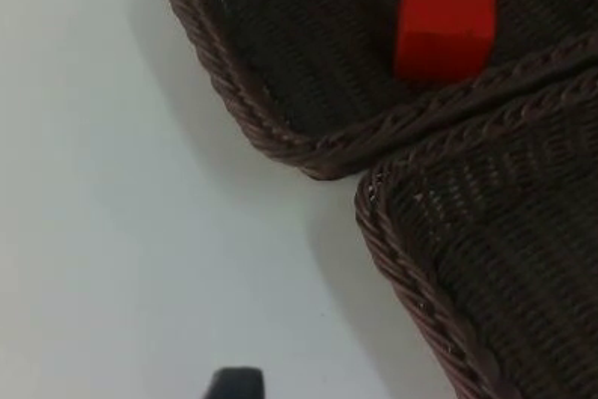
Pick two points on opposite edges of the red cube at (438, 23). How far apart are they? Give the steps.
Physical span ≈ 5.2 cm
Endpoints: (400, 20), (494, 28)
Span in the image = √((494 − 400)² + (28 − 20)²) = 94 px
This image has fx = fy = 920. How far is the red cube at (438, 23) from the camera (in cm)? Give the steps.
Distance = focal length × physical span ÷ span in the image = 920 × 5.2 ÷ 94 = 50.9 cm
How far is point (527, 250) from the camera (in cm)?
48.9
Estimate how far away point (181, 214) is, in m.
0.526
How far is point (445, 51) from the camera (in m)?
0.520
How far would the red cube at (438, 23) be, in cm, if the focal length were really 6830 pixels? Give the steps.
Distance = focal length × physical span ÷ span in the image = 6830 × 5.2 ÷ 94 = 377.8 cm
